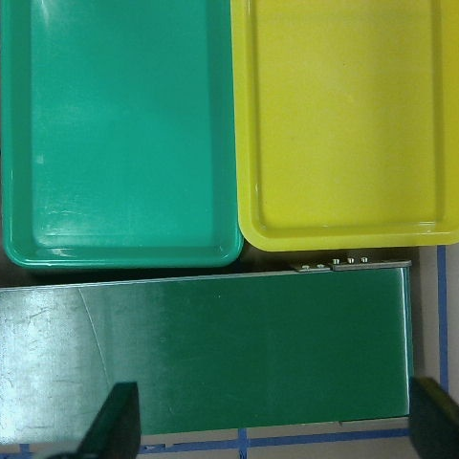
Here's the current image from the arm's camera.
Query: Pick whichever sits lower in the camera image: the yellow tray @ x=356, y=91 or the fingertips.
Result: the fingertips
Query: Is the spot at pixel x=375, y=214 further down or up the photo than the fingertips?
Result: up
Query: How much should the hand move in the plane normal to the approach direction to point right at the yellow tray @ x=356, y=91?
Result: right: 4.8 inches and up: 7.2 inches
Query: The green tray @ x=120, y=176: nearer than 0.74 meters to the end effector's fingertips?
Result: yep
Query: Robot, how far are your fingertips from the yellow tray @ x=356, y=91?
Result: approx 16.6 inches
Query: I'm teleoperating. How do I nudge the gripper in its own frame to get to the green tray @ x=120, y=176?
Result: left: 5.7 inches, up: 3.4 inches and forward: 13.5 inches
